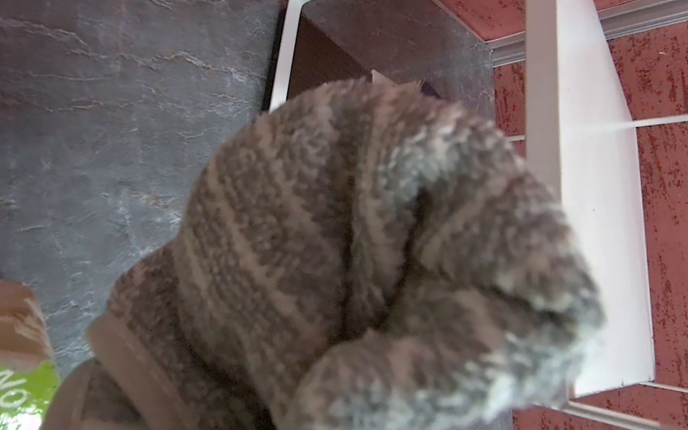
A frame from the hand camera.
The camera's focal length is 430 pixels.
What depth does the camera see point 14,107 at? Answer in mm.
163 millimetres.
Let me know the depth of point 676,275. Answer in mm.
591 millimetres.
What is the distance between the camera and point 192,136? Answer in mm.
232 millimetres.
